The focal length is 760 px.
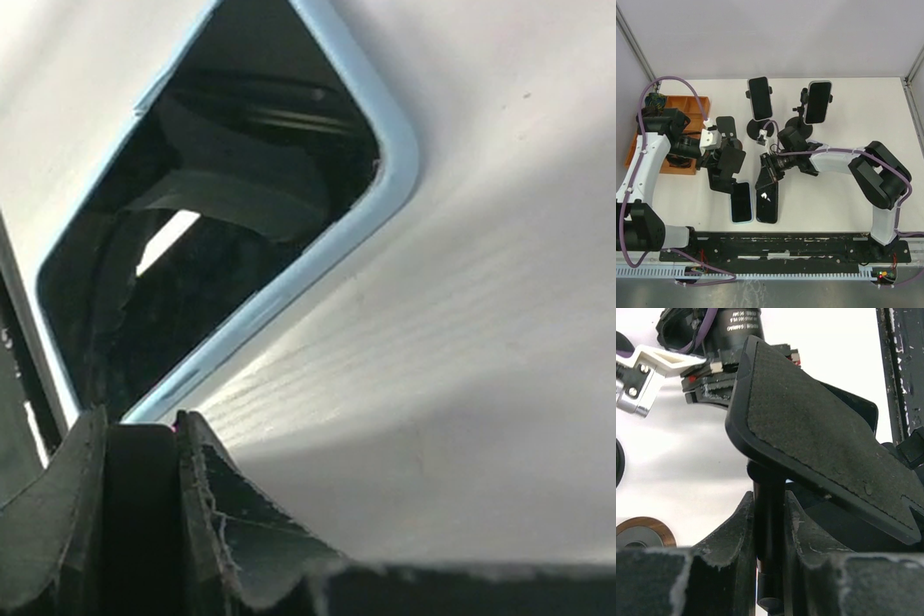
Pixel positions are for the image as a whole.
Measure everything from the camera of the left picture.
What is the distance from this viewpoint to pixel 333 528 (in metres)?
0.199

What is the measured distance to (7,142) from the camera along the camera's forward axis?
294mm

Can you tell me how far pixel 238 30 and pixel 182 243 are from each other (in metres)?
0.058

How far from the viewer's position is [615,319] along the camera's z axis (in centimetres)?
15.4

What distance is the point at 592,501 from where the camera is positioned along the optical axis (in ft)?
0.520

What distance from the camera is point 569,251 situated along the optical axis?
158 millimetres

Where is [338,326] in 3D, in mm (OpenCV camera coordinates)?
(7, 5, 194)

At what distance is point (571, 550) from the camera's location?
6.35 inches

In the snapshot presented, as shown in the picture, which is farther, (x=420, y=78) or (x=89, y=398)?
(x=89, y=398)

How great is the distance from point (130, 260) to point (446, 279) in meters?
0.100

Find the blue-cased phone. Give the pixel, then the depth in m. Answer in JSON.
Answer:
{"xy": [221, 180], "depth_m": 0.200}

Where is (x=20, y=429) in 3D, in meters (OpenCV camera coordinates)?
(-0.121, 0.051, 0.302)

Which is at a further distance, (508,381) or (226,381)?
(226,381)

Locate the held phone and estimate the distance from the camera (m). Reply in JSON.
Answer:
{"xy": [139, 504], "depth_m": 0.111}

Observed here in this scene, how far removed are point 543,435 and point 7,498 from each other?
9.47 inches

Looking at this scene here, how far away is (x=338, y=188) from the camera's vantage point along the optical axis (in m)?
0.177

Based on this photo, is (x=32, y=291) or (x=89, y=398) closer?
(x=89, y=398)

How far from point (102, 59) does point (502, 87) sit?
0.465 ft

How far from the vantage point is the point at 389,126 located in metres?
0.170
